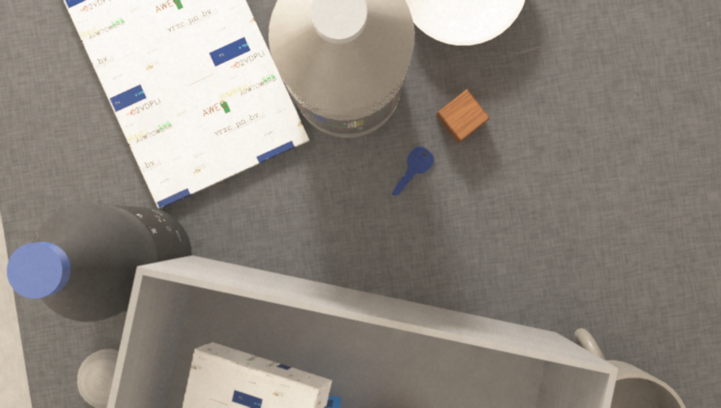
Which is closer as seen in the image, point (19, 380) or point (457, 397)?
point (457, 397)

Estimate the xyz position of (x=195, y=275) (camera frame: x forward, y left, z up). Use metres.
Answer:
(0.702, 0.104, -0.045)

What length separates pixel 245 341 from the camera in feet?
2.933

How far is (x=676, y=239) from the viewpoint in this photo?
35.32 inches

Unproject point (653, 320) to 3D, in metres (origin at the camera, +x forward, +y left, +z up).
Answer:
(0.896, -0.236, -0.094)

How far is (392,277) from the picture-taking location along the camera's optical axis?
897mm

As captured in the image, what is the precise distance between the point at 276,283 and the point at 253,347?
0.128 metres

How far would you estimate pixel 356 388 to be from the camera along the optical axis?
893mm

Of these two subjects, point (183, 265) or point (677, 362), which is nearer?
point (183, 265)

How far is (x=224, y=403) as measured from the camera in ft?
2.506

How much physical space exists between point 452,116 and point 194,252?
0.770ft

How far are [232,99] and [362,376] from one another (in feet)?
0.807

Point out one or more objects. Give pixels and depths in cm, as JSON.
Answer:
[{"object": "key", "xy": [415, 167], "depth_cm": 89.5}]

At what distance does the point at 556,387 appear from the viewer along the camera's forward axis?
2.711ft

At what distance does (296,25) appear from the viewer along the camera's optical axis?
63.2 centimetres

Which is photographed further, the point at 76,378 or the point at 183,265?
the point at 76,378

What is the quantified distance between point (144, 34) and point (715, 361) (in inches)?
20.84

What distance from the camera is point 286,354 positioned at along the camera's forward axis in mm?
894
